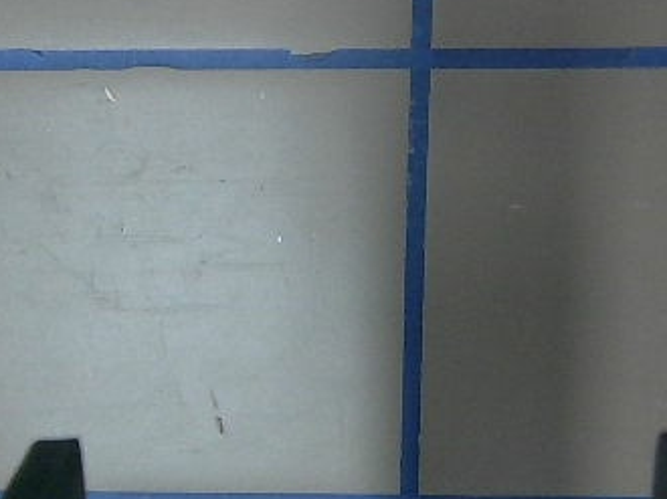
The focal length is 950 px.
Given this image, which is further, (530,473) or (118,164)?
(530,473)

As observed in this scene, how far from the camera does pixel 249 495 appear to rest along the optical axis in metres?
0.514

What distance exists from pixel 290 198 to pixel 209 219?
0.139ft

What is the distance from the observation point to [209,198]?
474mm

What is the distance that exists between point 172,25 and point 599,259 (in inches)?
9.52

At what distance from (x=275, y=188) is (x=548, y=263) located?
5.63 inches

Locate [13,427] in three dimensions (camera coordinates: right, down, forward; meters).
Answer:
(-0.172, 0.095, 0.504)

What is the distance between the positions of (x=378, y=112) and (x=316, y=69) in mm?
37

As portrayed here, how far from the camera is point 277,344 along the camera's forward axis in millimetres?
493

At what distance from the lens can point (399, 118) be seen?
46.4 centimetres

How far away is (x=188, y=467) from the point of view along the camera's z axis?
20.07 inches

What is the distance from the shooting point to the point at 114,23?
45.2 centimetres

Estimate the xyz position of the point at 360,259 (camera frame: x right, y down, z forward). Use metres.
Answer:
(0.014, 0.005, 0.482)

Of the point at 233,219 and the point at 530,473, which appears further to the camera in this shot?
the point at 530,473

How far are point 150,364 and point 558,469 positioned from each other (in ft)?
0.733

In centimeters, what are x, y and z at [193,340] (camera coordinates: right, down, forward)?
(-7.3, 4.7, 49.2)

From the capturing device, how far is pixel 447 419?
50.3 centimetres

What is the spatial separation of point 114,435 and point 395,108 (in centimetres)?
22.8

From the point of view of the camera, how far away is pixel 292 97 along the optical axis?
1.515 ft

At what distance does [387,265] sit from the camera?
48.3 centimetres
